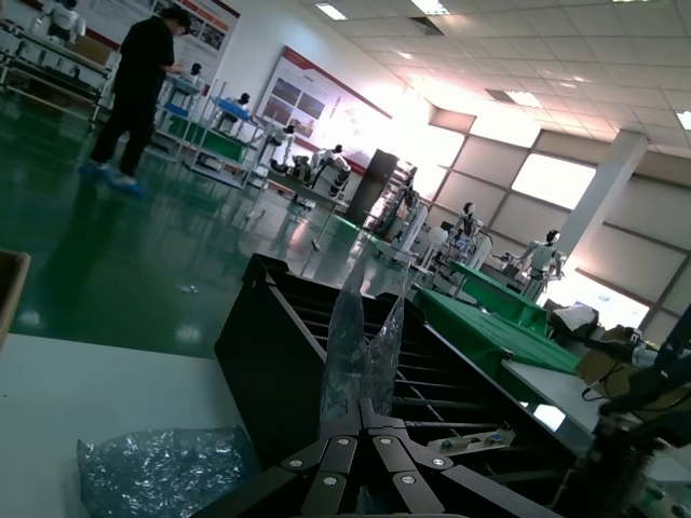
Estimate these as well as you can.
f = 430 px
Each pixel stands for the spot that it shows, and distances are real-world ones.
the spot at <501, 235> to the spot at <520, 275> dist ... 1.89 meters
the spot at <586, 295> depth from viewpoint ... 6.50 meters
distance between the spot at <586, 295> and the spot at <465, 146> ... 3.76 meters
